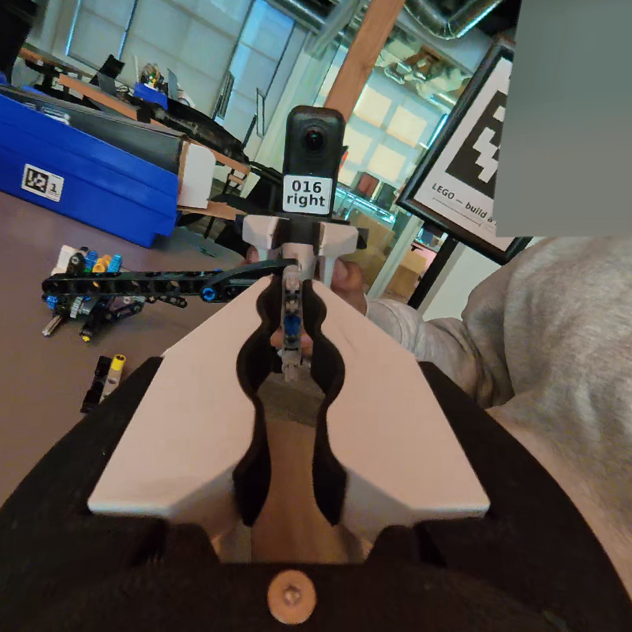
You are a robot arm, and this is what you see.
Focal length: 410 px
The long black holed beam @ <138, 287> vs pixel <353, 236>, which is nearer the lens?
The long black holed beam @ <138, 287>.

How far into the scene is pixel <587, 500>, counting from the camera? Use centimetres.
21.6 cm.

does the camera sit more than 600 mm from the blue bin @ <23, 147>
No.

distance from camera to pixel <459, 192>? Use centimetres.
76.9 cm.

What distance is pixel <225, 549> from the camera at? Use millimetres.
198 mm.

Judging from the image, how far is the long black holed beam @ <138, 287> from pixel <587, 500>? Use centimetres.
24.3 cm.

